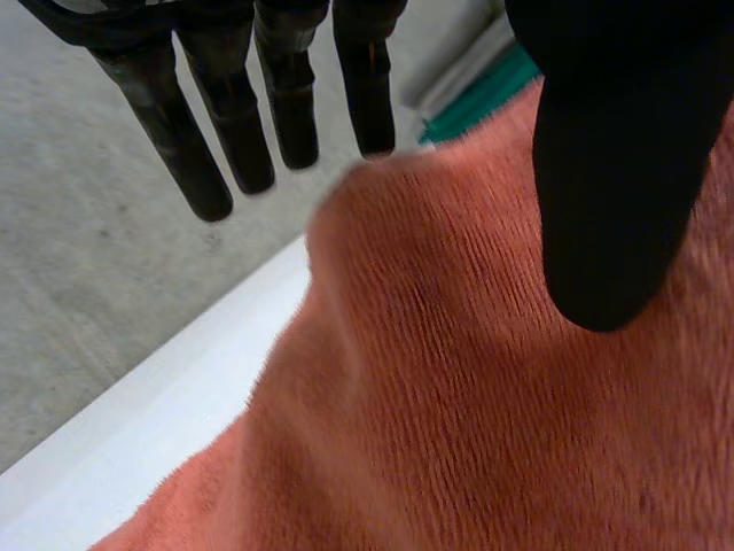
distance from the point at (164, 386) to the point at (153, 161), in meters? ~0.325 meters
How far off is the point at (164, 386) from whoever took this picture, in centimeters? Its depth is about 41.3 centimeters.
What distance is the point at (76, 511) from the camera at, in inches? Approximately 11.2 inches.
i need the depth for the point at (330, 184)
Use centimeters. Its depth is about 79.7 centimeters.
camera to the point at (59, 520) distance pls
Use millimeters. About 285 millimeters from the camera.
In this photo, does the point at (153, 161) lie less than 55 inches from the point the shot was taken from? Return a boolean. True
